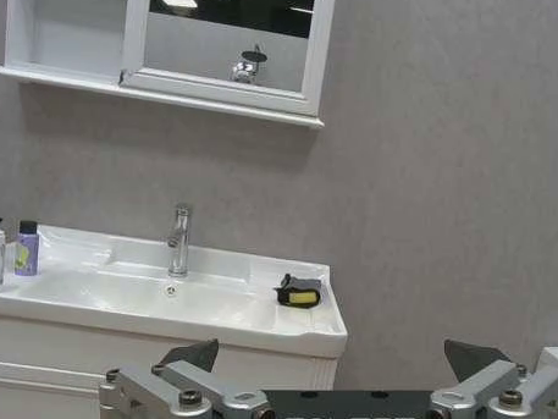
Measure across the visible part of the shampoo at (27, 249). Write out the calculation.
Physical span ≈ 12.8 cm
Endpoints: (25, 276), (31, 221)
Apparent span = √((31 − 25)² + (276 − 221)²) = 55 px
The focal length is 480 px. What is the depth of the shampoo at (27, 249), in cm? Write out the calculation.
Distance from the camera = focal length × physical span / apparent span = 480 × 12.8 / 55 = 111.7 cm
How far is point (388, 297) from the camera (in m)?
1.382
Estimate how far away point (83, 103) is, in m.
1.241
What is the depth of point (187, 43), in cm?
115.0
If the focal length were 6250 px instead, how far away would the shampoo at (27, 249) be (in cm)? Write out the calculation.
Distance from the camera = focal length × physical span / apparent span = 6250 × 12.8 / 55 = 1454.5 cm
